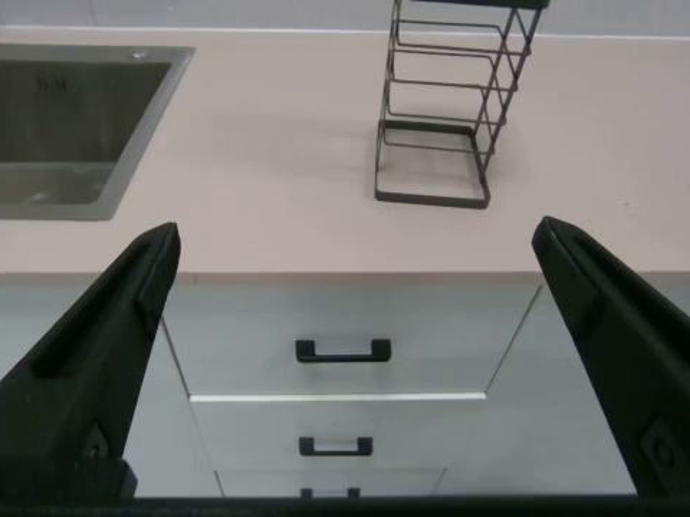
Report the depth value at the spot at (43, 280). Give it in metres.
Maybe 0.365 m.
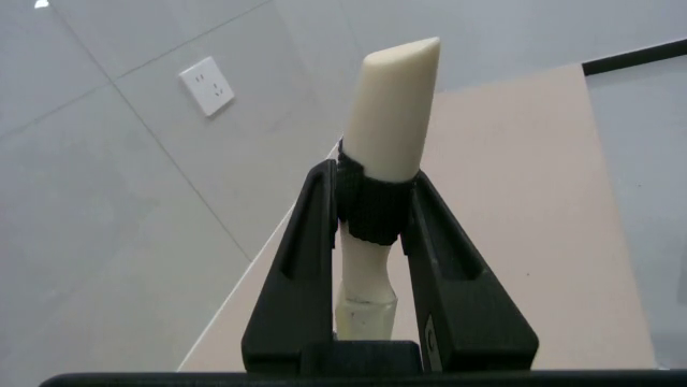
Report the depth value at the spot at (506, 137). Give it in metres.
Maybe 0.714 m.
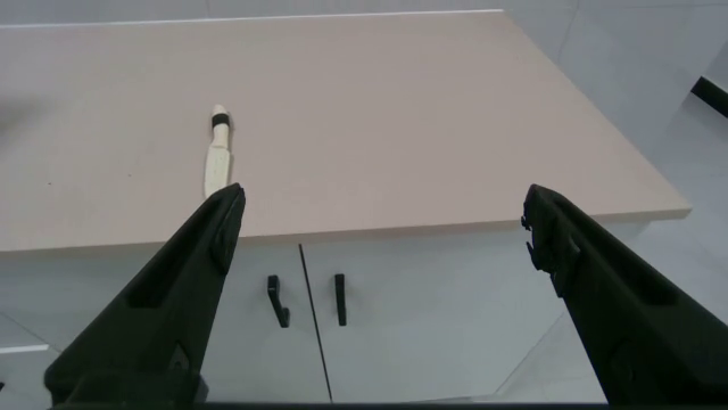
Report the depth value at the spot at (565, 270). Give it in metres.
Maybe 0.097 m.
